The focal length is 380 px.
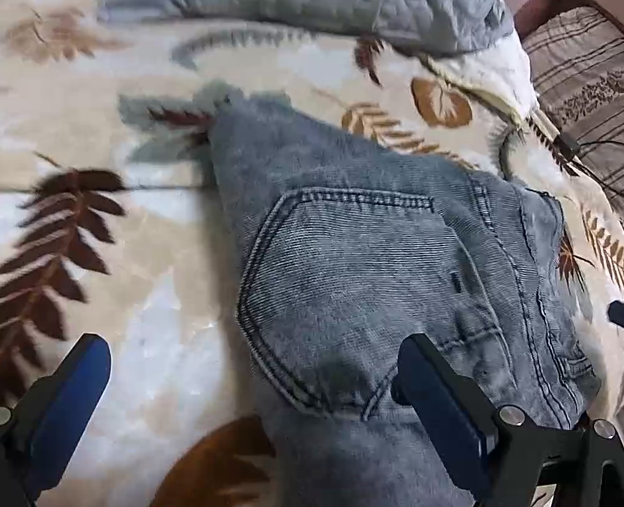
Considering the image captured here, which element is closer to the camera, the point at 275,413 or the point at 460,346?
the point at 275,413

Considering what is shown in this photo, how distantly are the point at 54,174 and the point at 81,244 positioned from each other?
2.23 inches

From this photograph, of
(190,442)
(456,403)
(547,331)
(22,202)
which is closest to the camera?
(456,403)

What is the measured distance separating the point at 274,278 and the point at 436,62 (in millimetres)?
549

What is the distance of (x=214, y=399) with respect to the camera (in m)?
0.149

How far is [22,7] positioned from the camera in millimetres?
277

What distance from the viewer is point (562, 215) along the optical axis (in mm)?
270

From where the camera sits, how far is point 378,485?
111 millimetres

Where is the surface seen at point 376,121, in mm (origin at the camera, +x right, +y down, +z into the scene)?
(68, -131, 360)

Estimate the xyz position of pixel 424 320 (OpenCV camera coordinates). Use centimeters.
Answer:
(5.2, 3.0, 16.4)

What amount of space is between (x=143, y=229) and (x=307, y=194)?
88mm

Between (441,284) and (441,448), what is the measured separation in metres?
0.106

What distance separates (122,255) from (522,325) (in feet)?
0.716

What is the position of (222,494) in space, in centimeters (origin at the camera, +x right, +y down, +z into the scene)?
(-3.2, 9.7, 12.6)

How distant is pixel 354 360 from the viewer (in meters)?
0.139

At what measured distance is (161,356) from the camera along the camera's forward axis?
15.0cm

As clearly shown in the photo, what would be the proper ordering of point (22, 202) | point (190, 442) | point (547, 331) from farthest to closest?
point (547, 331) > point (22, 202) > point (190, 442)

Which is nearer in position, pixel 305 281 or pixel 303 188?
pixel 305 281

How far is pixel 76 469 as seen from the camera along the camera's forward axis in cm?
10.6

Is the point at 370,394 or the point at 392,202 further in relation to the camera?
the point at 392,202

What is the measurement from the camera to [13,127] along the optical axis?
18.6 cm

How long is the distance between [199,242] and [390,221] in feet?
0.327

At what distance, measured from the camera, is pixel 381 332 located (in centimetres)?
14.9
